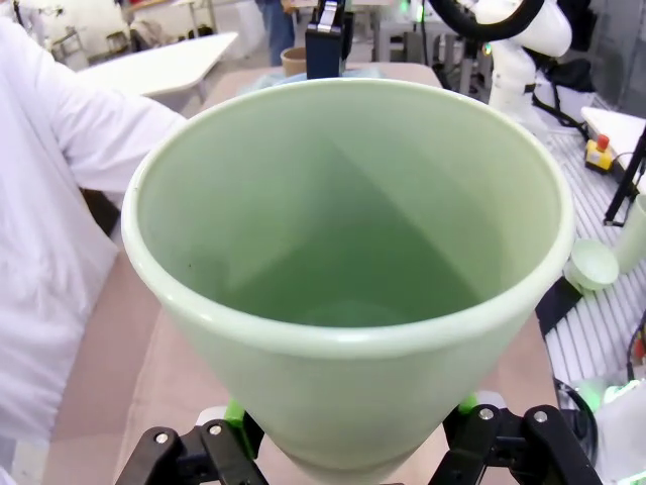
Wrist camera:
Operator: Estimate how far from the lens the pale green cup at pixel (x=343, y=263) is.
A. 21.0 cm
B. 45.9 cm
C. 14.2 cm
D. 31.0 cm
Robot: C
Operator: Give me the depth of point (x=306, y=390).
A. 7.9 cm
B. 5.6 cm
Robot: B
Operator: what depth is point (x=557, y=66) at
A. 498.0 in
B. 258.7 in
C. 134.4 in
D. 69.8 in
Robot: D
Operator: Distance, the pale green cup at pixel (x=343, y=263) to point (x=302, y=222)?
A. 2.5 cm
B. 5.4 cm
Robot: A
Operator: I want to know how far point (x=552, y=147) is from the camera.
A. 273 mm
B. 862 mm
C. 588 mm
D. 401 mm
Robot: B
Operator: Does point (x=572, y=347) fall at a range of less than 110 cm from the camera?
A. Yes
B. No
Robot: A
